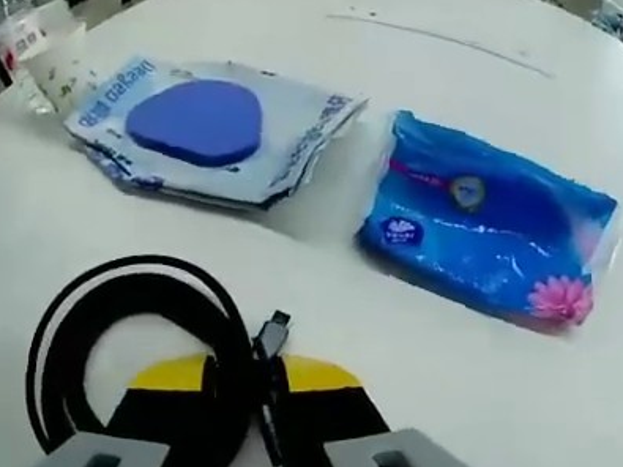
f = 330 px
Find the distance between the surface at (x=235, y=190) and the camera. Reply in plain English.
Answer:
The camera sees the surface at (x=235, y=190) at a depth of 16.5 centimeters.
What's the depth to the surface at (x=527, y=172)? Reply in plain English.
Answer:
The surface at (x=527, y=172) is at a depth of 13.5 centimeters.
Is the surface at (x=401, y=196) more than 30 centimeters from where the picture was taken? Reply YES or NO.
Answer:
NO
Find the distance between the surface at (x=492, y=169) and the camera. Reply in plain English.
Answer:
Relative to the camera, the surface at (x=492, y=169) sits at a depth of 13.8 centimeters.
Which of the surface at (x=136, y=71) and the surface at (x=149, y=40) is the camera farther from? Reply in plain English.
Answer:
Of the surface at (x=136, y=71) and the surface at (x=149, y=40), the one with the larger depth is the surface at (x=149, y=40).
Along the viewing direction, how far away is the surface at (x=156, y=175)? Reply in plain English.
Answer:
The surface at (x=156, y=175) lies at roughly 17.3 centimeters from the camera.
